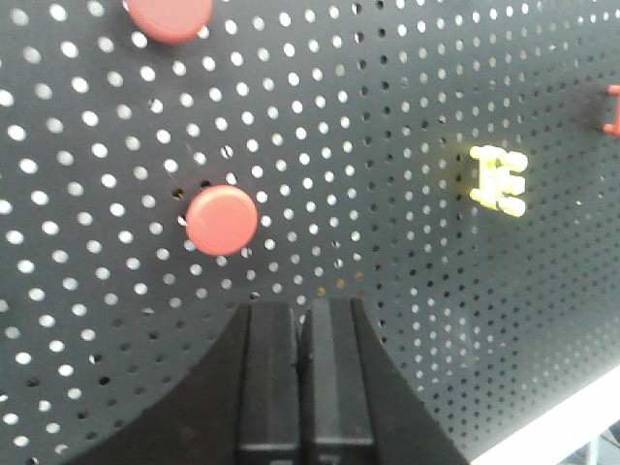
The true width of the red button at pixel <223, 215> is four centimetres.
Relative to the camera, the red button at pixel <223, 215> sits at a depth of twenty-five centimetres.
